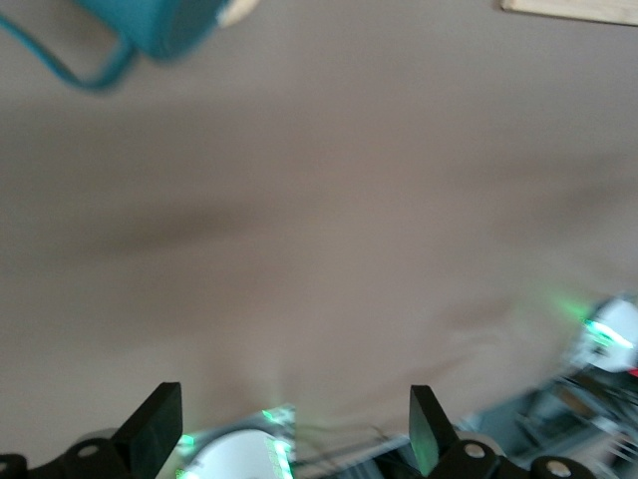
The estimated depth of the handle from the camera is 14.1 in.
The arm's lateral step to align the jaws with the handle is 6.9 in to the left.
